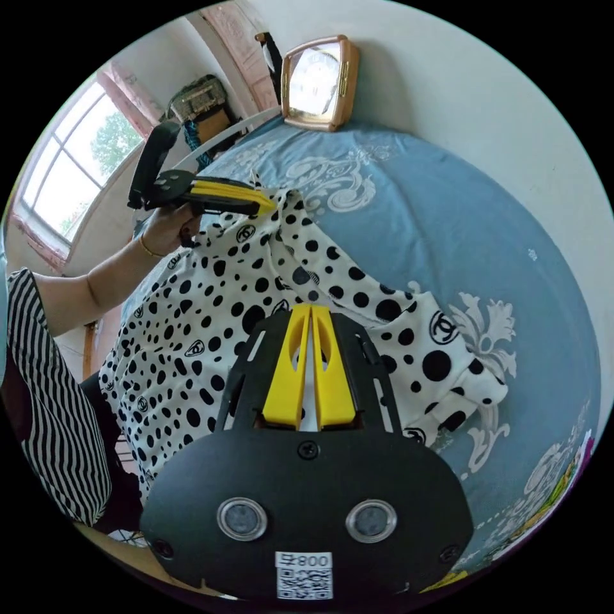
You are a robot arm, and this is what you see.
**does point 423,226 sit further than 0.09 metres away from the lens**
Yep.

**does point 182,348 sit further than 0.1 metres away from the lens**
Yep.

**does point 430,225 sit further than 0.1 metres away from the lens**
Yep.

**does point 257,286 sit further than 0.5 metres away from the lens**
Nope.

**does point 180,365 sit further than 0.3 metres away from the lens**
Nope.

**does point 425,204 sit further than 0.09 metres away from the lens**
Yep.

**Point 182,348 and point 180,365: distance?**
About 0.03 metres.

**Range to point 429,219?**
About 0.20 metres.

